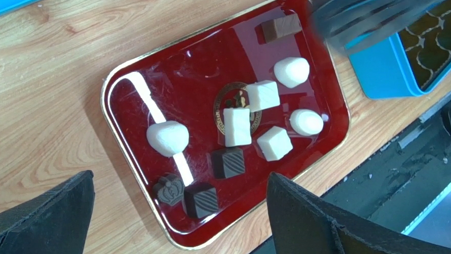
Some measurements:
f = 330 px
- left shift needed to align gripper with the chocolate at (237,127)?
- No.
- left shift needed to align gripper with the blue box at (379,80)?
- No.
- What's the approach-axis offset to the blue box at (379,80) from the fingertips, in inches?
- Around 8.2 inches.
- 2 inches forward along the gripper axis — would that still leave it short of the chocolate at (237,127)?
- Yes.
